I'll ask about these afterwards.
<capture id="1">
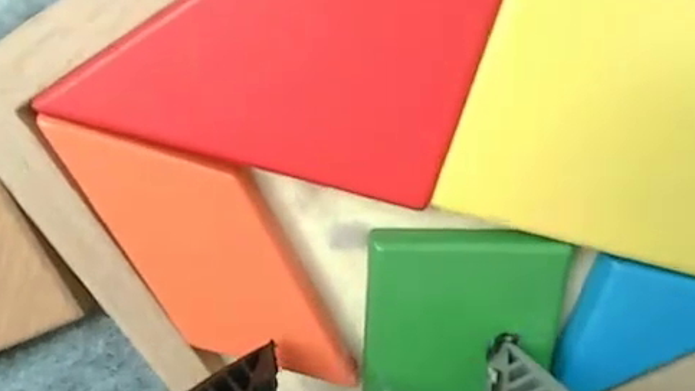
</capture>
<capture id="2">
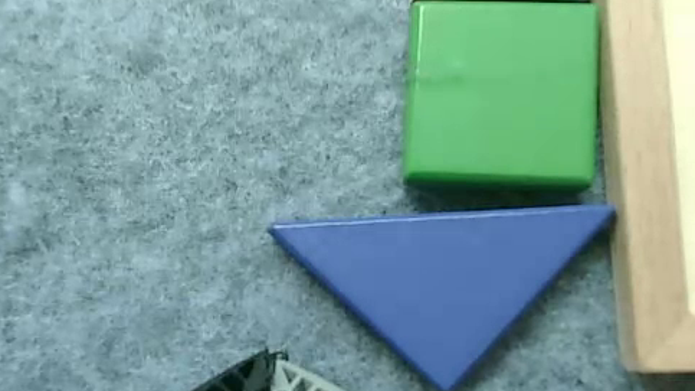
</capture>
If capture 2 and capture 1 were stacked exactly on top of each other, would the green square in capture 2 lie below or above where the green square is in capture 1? Above.
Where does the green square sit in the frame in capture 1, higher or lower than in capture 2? Lower.
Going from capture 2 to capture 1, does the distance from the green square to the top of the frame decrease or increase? Increase.
